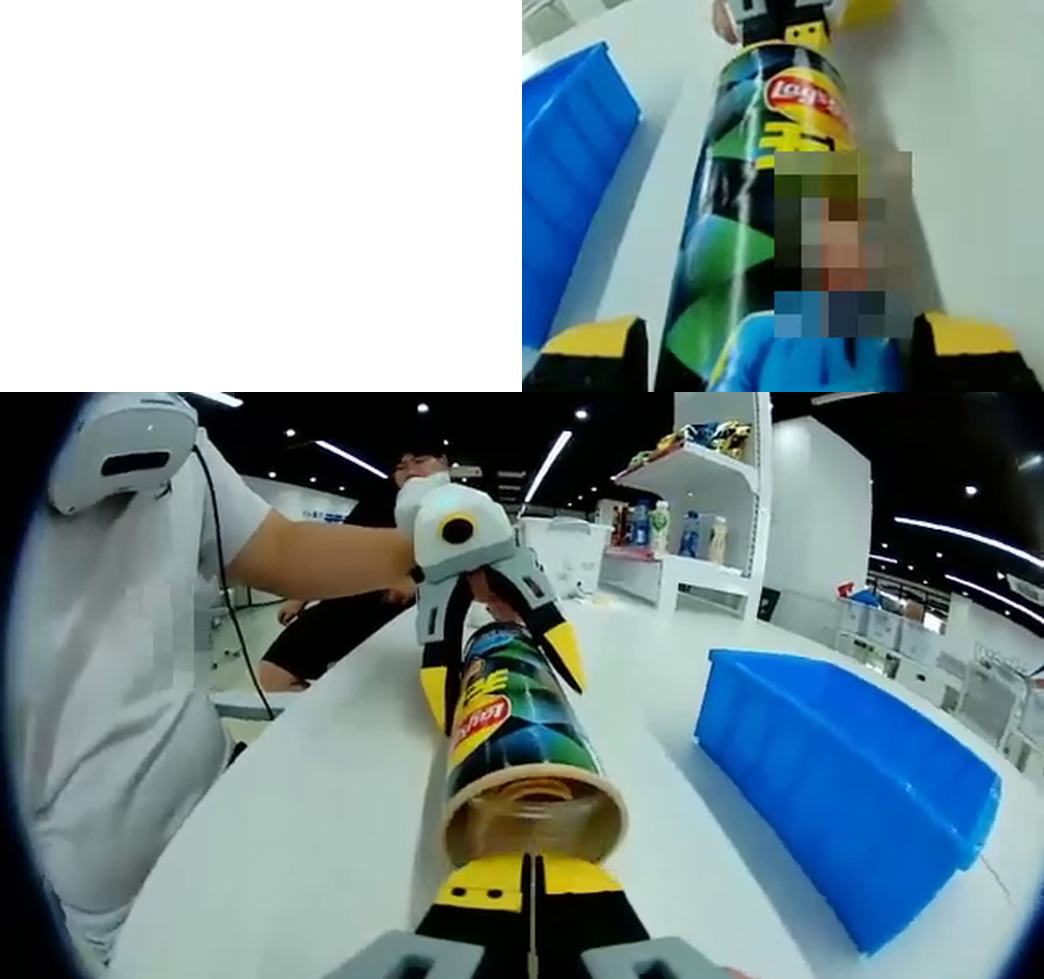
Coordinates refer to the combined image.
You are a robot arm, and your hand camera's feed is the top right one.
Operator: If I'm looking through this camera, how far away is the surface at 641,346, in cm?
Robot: 10.7 cm
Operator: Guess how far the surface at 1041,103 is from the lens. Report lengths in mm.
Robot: 182 mm
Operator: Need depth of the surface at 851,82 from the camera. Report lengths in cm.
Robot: 25.8 cm
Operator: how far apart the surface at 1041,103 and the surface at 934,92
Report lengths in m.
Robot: 0.064 m
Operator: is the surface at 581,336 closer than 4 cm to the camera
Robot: No
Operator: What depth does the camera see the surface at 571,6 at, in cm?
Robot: 344.1 cm
